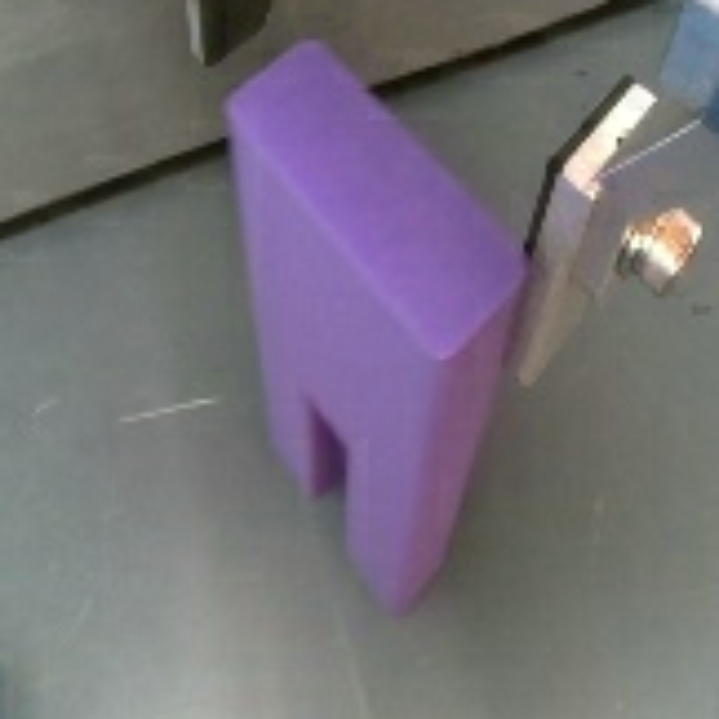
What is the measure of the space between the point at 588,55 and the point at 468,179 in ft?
0.233

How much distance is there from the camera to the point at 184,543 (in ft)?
0.626

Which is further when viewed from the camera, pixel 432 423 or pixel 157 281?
pixel 157 281

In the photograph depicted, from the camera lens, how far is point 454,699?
178 mm

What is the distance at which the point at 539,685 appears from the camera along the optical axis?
0.180 metres

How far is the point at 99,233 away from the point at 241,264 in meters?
0.050

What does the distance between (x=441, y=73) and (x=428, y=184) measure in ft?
0.547

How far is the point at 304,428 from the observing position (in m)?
0.169

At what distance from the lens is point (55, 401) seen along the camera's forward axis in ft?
0.676

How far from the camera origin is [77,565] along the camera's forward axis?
18.7 centimetres

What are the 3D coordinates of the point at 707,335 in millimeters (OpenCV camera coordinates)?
(108, -6, 222)

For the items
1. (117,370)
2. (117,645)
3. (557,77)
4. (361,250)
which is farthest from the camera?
(557,77)

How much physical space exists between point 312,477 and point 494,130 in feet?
0.411

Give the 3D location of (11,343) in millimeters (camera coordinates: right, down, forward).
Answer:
(-110, -4, 213)

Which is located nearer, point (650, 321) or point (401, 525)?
point (401, 525)

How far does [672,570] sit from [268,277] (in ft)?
0.416

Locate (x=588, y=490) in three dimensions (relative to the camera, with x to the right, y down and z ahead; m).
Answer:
(0.064, 0.027, 0.200)

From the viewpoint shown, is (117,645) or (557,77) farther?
(557,77)

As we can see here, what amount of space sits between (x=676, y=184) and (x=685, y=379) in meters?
0.125

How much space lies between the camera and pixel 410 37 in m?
0.250

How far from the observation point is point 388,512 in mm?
148

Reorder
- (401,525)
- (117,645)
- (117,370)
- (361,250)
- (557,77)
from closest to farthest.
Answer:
(361,250) → (401,525) → (117,645) → (117,370) → (557,77)

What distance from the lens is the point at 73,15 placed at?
215 millimetres
